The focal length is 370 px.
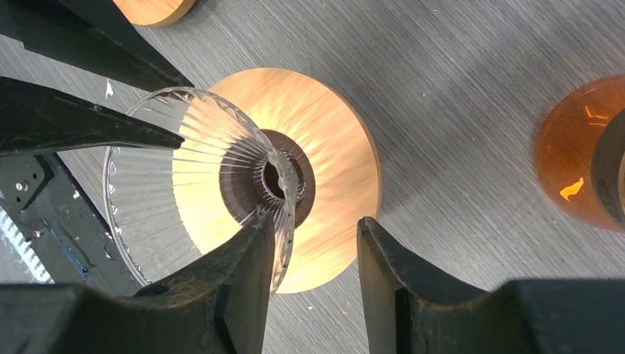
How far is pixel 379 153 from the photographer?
266 millimetres

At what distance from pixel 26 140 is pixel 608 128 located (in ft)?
0.67

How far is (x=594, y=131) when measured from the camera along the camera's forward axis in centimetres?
16.3

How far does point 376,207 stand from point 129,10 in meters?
0.26

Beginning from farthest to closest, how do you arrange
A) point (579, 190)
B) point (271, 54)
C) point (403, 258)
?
1. point (271, 54)
2. point (579, 190)
3. point (403, 258)

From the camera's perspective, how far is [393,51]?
25.3 centimetres

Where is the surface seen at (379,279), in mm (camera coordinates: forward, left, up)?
(92, -17, -26)

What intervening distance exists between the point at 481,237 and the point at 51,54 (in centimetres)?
25.2

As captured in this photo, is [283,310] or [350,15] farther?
[283,310]

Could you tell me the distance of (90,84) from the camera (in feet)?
1.16

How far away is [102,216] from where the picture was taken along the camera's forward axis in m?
0.37

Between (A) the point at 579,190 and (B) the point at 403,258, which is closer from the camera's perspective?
(B) the point at 403,258

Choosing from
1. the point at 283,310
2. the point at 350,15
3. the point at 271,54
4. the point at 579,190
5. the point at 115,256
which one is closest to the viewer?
the point at 579,190

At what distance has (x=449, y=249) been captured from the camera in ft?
0.85

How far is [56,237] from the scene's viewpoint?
1.306 ft

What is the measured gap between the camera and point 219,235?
7.74 inches

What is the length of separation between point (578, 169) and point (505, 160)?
6.6cm

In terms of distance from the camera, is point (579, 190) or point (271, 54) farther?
point (271, 54)

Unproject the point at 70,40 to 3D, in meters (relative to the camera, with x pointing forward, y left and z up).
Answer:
(0.112, 0.073, 0.041)

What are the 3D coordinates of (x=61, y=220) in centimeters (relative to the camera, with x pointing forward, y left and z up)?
(39.2, 26.3, -4.6)

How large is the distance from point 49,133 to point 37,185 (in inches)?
14.19

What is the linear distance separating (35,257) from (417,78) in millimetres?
441

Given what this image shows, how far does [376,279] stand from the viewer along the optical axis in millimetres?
96
